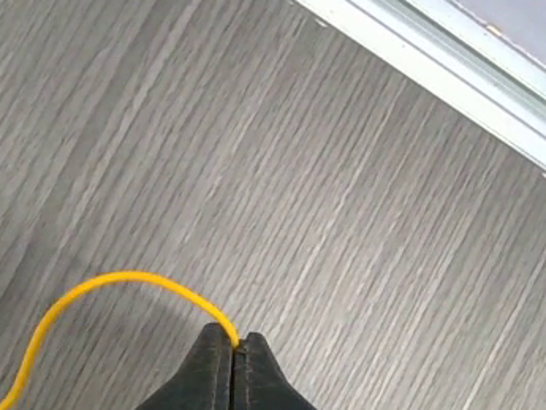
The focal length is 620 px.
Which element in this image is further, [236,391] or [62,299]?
[62,299]

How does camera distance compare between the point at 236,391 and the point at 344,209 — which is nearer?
the point at 236,391

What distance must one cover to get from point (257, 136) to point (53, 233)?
0.066 metres

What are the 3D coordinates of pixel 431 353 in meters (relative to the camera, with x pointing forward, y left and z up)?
(0.198, -0.051, -0.048)

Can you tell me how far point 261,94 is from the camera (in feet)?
0.623

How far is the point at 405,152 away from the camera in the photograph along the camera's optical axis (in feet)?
0.655

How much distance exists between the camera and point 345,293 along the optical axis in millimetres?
192

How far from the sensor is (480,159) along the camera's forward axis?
206mm

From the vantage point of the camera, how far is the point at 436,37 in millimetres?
208

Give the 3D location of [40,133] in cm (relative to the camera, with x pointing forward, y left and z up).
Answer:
(17.4, 6.6, 2.0)

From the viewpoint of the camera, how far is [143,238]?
179 mm

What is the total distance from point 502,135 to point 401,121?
0.037 meters

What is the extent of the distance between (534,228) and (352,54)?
83 mm

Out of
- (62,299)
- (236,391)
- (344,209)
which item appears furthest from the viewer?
(344,209)

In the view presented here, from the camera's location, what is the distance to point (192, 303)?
18.1 cm

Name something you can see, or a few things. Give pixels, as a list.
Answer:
- yellow cable (92, 282)

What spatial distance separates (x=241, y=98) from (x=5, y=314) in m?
0.092

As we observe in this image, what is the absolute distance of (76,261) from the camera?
0.571 feet
